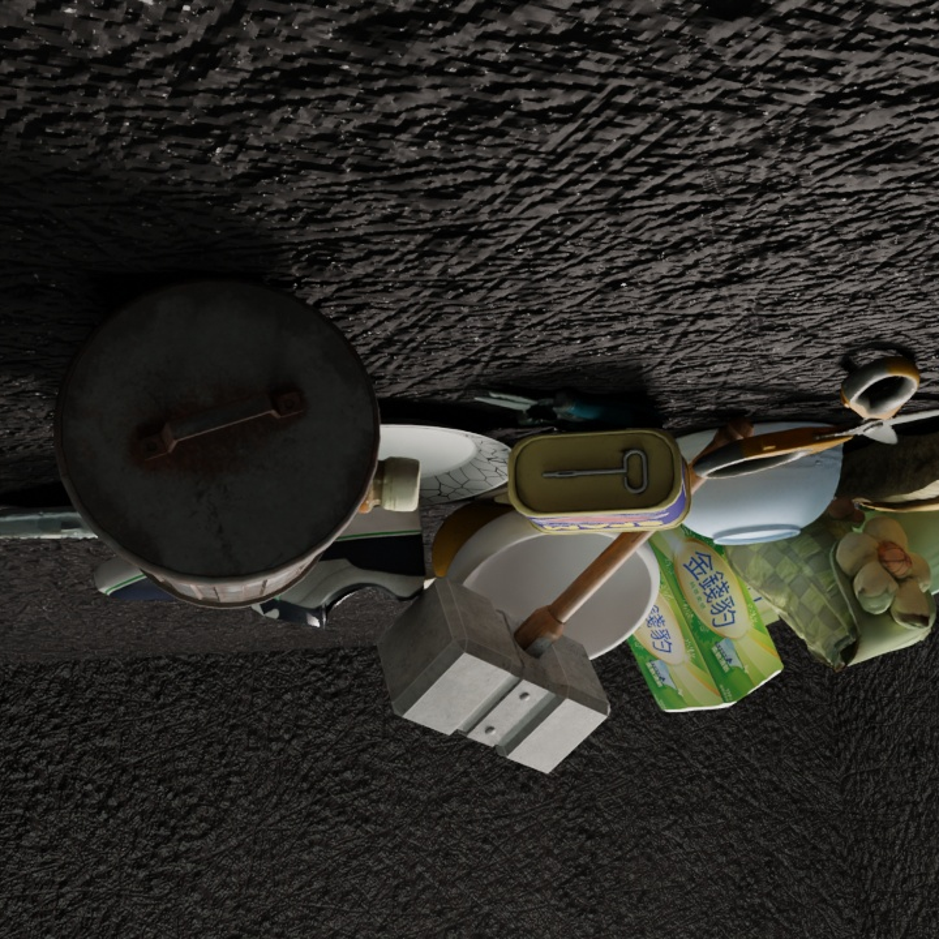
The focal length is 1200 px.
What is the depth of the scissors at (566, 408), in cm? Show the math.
Edge pixels: (476, 402), (643, 404)
Physical size across the line of sight ≈ 10.6 cm
Size in pixels = √((643 − 476)² + (404 − 402)²) = 167 px
Depth = focal length × physical size / size in pixels = 1200 × 10.6 / 167 = 76.2 cm
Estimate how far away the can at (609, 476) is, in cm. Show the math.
Edge pixels: (508, 485), (687, 479)
Physical size across the line of sight ≈ 11.8 cm
Size in pixels = √((687 − 508)² + (485 − 479)²) = 179 px
Depth = focal length × physical size / size in pixels = 1200 × 11.8 / 179 = 79.1 cm
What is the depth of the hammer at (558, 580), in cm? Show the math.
Edge pixels: (653, 430), (517, 763)
Physical size across the line of sight ≈ 26.4 cm
Size in pixels = √((653 − 517)² + (763 − 430)²) = 360 px
Depth = focal length × physical size / size in pixels = 1200 × 26.4 / 360 = 88.0 cm
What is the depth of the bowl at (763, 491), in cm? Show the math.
Edge pixels: (681, 453), (842, 453)
Physical size across the line of sight ≈ 12.4 cm
Size in pixels = 842 − 681 = 161 px
Depth = focal length × physical size / size in pixels = 1200 × 12.4 / 161 = 92.4 cm
